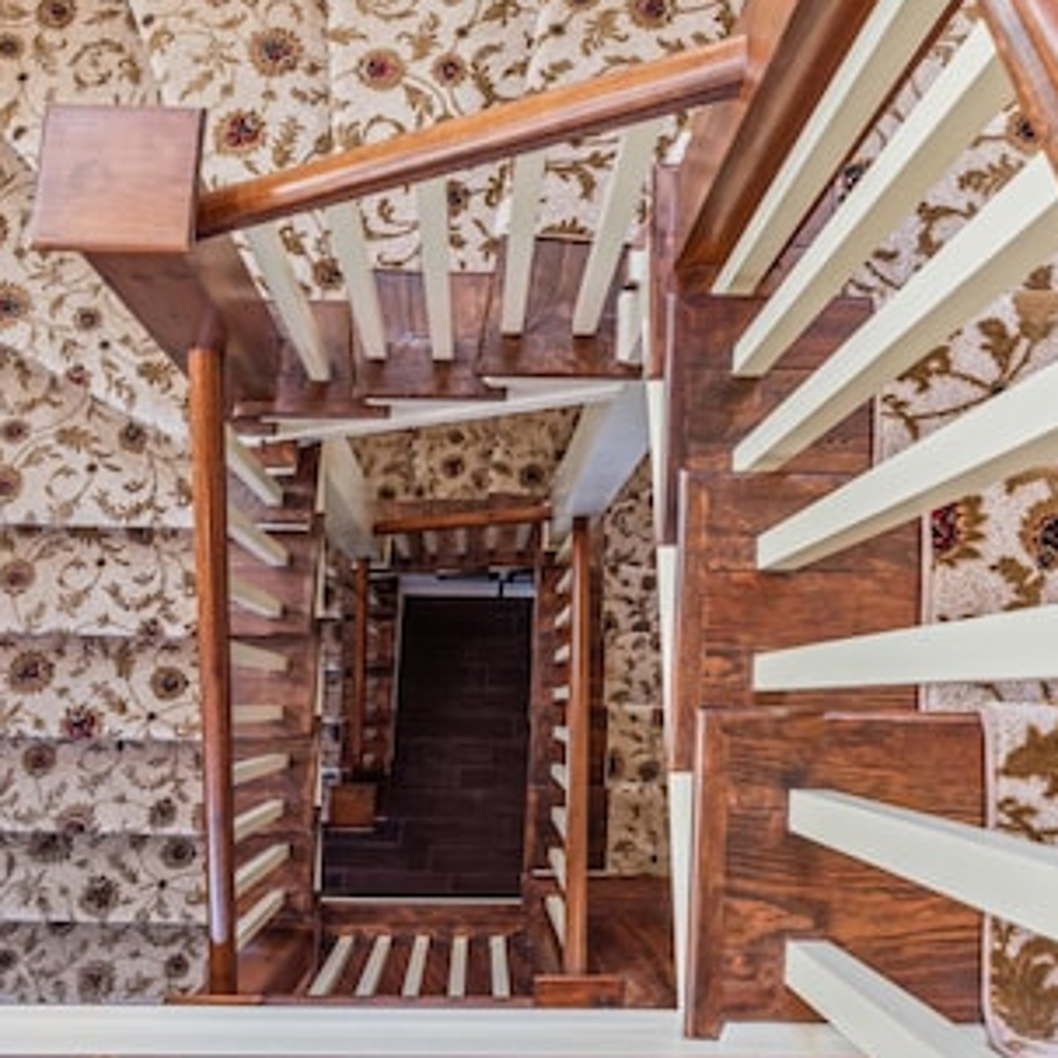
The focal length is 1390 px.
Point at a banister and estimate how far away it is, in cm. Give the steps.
Location: (218, 661)
Edges: (204, 347), (225, 989)
Span in the image = sqrt((225 - 204)**2 + (989 - 347)**2) = 642 px
True span ~ 130.0 cm
Depth = focal length * true span / span in the image = 1390 * 130.0 / 642 = 281.5 cm
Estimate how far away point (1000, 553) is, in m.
2.191
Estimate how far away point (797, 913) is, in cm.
199.9
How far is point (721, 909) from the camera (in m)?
2.005
